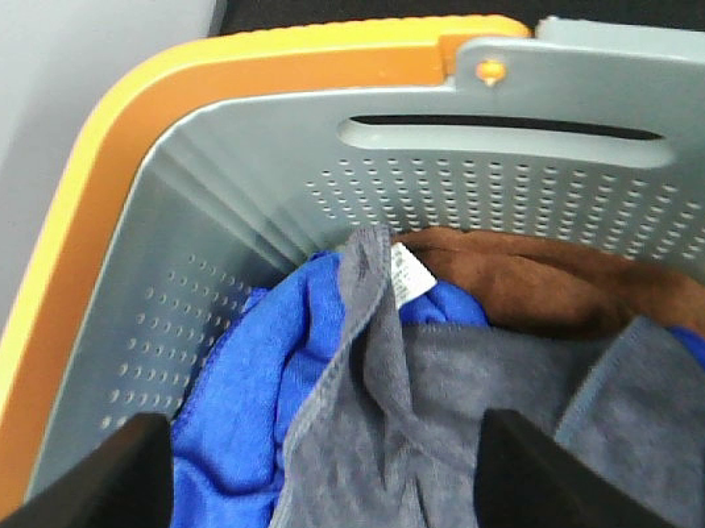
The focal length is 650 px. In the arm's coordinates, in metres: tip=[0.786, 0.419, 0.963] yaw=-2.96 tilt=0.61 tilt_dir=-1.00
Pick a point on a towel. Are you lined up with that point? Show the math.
Towel: at (430, 435)
Going straight down, the gripper lands at: (401, 437)
Offset right in the picture: about 0.010 m
Offset up in the picture: about 0.001 m
Picture right, in the arm's axes = (cos(yaw), sin(yaw)) = (cos(-2.96), sin(-2.96)) = (-0.984, -0.181)
Picture up, in the arm's axes = (-sin(yaw), cos(yaw)) = (0.181, -0.984)
Move = offset right * picture right + offset up * picture up = 0.010 * (-0.984, -0.181) + 0.001 * (0.181, -0.984) = (-0.010, -0.003) m
New position = tip + move = (0.786, 0.419) + (-0.010, -0.003) = (0.776, 0.416) m
Distance to move = sqrt((-0.010)^2 + (-0.003)^2) = 0.010 m
Lined up (within 0.02 m)? 0.010 < 0.02, so yes
